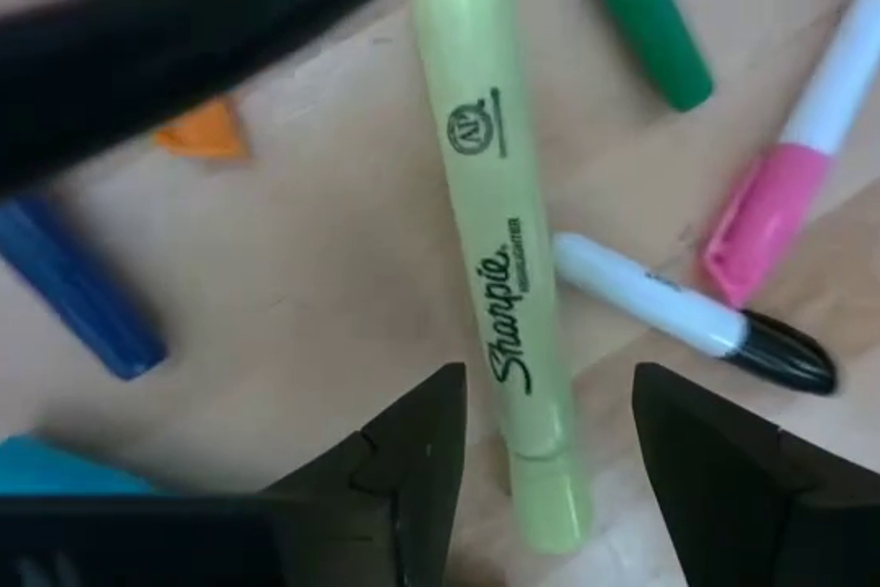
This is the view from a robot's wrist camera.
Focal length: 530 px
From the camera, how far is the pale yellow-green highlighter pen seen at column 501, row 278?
98 millimeters

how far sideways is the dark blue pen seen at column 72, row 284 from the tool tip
85 millimeters to the left

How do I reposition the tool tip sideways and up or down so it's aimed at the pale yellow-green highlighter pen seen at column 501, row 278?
11 millimeters to the left / 25 millimeters up

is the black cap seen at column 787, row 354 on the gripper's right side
Yes

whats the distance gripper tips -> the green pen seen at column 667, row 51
71 millimeters

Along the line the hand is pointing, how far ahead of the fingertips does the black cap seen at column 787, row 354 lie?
20 millimeters

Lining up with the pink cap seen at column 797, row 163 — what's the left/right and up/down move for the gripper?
54 millimeters to the right / 44 millimeters up

